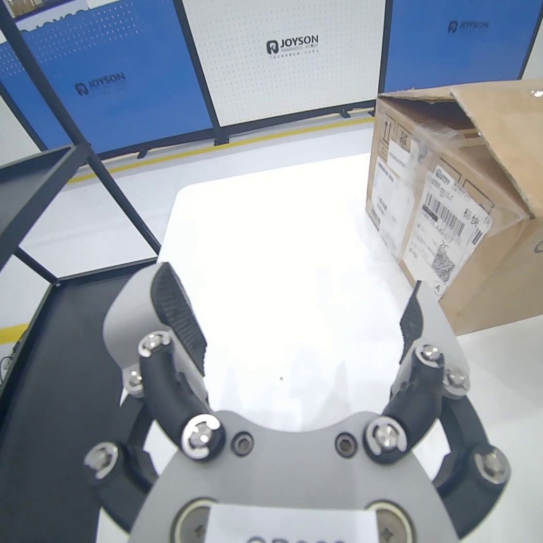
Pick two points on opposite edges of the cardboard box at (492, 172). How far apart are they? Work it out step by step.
Real span ≈ 22.1 cm
Opposite edges: (492, 83), (492, 326)
Span in pixels = 326 - 83 = 243 px
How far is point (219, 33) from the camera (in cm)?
170.3
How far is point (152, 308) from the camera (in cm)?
8.2
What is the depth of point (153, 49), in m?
1.675
